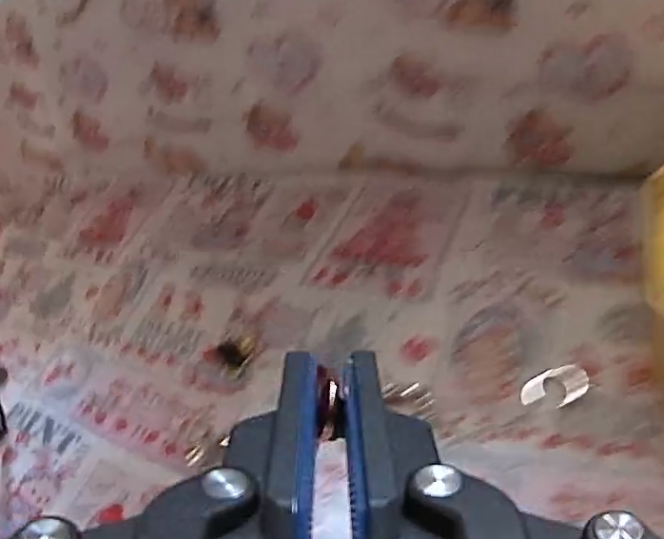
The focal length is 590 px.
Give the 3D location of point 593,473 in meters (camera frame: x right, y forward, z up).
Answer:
(0.075, 0.149, -0.060)

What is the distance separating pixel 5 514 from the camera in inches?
7.38

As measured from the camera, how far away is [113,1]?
0.826 ft

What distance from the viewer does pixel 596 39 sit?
189 mm

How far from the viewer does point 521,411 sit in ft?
0.562

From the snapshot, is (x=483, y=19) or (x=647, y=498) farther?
(x=483, y=19)

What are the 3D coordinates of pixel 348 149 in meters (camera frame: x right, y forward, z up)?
(0.008, 0.282, 0.059)

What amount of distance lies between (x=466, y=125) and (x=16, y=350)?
0.818 feet

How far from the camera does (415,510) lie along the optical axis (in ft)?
0.256

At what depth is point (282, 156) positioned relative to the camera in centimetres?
30.2

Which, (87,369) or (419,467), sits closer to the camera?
(419,467)

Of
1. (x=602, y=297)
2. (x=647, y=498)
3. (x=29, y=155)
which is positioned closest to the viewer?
(x=647, y=498)

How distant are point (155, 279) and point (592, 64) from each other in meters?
0.214

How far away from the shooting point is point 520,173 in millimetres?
253

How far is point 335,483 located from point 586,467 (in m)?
0.077

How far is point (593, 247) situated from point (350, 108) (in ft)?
0.412

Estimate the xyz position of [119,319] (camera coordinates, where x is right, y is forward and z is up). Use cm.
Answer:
(-9.8, 25.7, -2.4)

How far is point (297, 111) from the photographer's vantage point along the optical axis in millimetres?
274

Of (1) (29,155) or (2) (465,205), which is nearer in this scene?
(2) (465,205)

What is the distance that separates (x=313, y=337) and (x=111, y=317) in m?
0.104

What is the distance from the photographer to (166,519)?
0.072 meters

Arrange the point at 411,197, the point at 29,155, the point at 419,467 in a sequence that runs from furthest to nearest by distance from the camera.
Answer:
the point at 29,155
the point at 411,197
the point at 419,467

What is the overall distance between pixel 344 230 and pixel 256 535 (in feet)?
0.623
